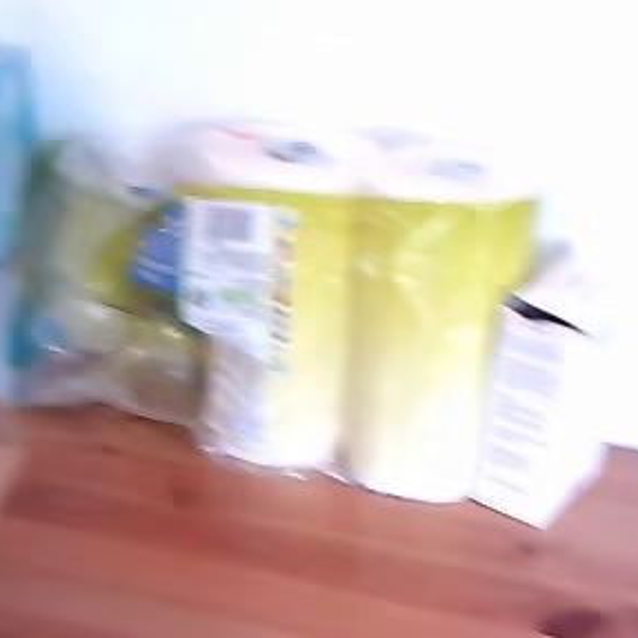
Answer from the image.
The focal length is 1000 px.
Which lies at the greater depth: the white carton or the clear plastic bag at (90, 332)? The clear plastic bag
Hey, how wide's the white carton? About 75 millimeters
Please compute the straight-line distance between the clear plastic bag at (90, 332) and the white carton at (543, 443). About 342 millimeters
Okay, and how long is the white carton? About 176 millimeters
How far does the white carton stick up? About 154 millimeters
